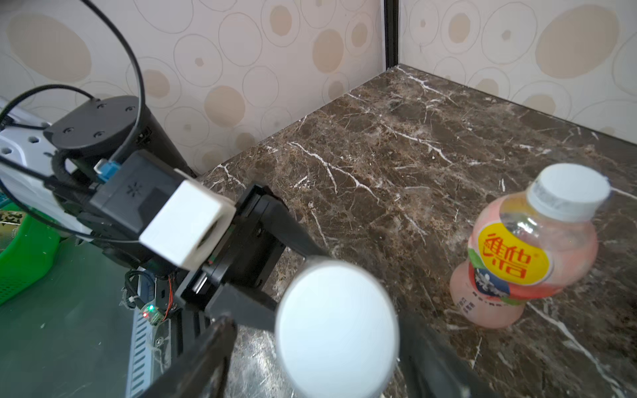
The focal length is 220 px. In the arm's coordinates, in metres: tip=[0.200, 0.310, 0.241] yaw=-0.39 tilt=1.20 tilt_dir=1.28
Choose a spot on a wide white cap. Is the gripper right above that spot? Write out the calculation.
Wide white cap: at (337, 324)
Spot straight below the gripper: (319, 325)
Gap right in the image ≈ 0.013 m
Gap up in the image ≈ -0.008 m
Image right, in the arm's axes = (cos(yaw), sin(yaw)) = (cos(-0.39), sin(-0.39)) = (0.925, -0.380)
Image up, in the arm's axes = (-sin(yaw), cos(yaw)) = (0.380, 0.925)
Move = gap right × image right + gap up × image up = 0.013 × (0.925, -0.380) + (-0.008) × (0.380, 0.925) = (0.009, -0.012) m
Target = tip + move = (0.200, 0.310) + (0.009, -0.012) = (0.209, 0.298) m
Distance to move = √(0.009² + (-0.012)²) = 0.015 m
Lined up (within 0.02 m)? 0.015 < 0.02, so yes
